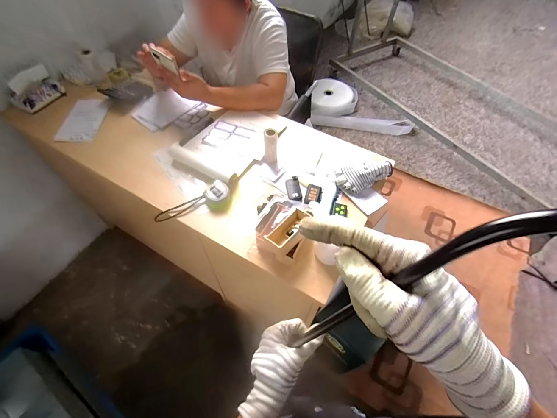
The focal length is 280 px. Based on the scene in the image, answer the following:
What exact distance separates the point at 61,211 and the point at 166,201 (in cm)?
77.4

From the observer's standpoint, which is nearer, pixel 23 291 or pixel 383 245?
pixel 383 245

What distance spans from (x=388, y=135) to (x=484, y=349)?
6.820 ft

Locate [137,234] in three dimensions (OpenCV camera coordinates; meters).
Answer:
(-0.665, 0.119, 1.338)

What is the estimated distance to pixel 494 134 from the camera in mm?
2034

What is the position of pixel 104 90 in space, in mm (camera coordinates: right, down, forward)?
(-587, -401, 962)

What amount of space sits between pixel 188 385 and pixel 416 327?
1283mm

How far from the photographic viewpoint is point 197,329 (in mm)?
1283

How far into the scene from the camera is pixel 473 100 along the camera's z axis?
223.9 centimetres

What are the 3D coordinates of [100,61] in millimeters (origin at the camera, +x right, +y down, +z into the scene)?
(-642, -530, 1025)

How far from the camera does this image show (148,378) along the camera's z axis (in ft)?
3.78

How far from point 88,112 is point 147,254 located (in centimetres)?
73.1

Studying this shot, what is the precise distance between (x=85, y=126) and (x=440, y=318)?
104.4 cm

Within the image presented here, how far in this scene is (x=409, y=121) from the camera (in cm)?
203.9

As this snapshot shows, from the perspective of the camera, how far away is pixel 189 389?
1.16 m

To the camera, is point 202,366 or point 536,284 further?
point 536,284

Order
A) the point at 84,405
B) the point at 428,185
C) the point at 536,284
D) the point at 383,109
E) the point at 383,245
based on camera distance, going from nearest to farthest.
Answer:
the point at 383,245 → the point at 84,405 → the point at 536,284 → the point at 428,185 → the point at 383,109

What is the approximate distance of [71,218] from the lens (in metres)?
1.25

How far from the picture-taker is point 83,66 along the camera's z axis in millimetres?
998

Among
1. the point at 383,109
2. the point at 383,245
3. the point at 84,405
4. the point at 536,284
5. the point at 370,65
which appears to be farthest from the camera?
the point at 370,65

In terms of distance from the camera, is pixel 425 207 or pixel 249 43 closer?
pixel 249 43

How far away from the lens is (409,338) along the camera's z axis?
168 millimetres

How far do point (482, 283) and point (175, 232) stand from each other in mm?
1449
